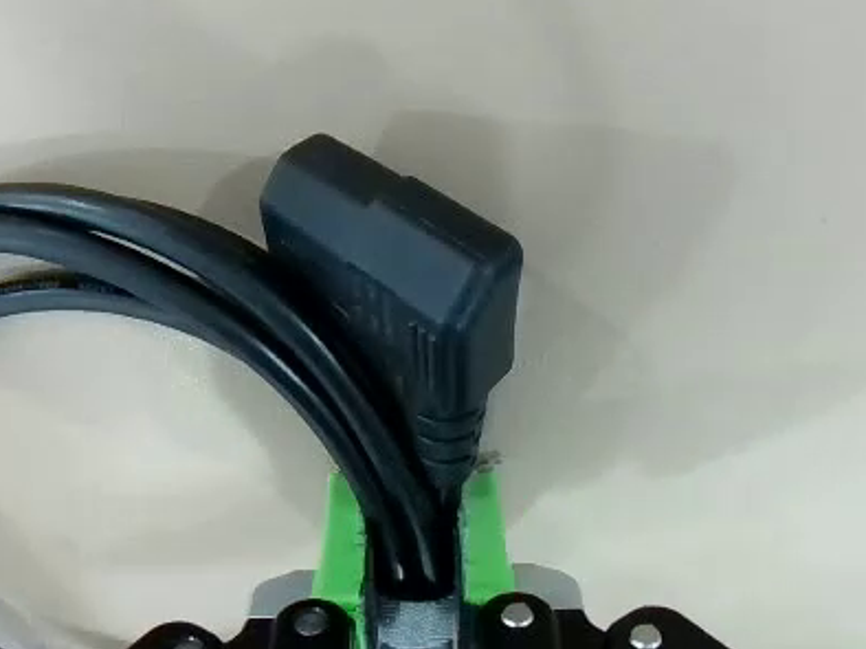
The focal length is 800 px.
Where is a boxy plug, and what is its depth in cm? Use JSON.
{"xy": [396, 251], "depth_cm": 10.6}
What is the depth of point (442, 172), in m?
0.129
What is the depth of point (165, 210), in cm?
12.0
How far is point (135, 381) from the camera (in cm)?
14.5
